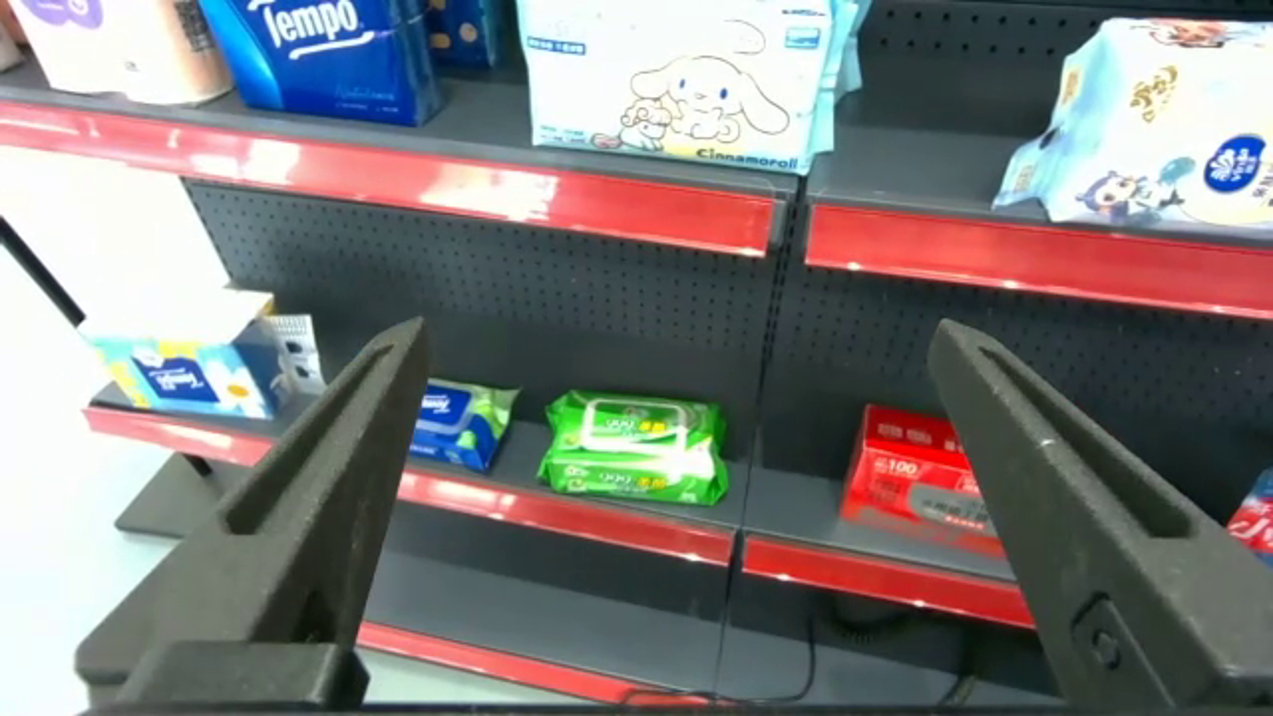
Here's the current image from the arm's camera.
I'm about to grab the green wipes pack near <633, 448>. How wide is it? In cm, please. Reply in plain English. The physical width of the green wipes pack near <633, 448> comes out to 10.9 cm.
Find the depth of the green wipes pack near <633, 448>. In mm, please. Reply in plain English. Along the camera's viewing axis, the green wipes pack near <633, 448> is 705 mm out.
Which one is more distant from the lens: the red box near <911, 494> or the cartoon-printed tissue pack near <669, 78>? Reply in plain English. Seen from the camera, of the red box near <911, 494> and the cartoon-printed tissue pack near <669, 78> the further one is the red box.
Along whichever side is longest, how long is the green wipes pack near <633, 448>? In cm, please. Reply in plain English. The real-world length of the green wipes pack near <633, 448> comes to approximately 17.5 cm.
